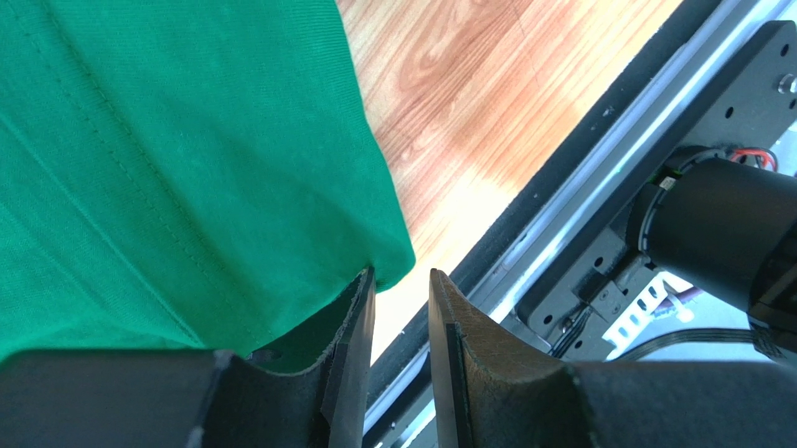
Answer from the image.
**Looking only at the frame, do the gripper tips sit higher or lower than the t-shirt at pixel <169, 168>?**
lower

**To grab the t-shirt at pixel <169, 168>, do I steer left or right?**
left

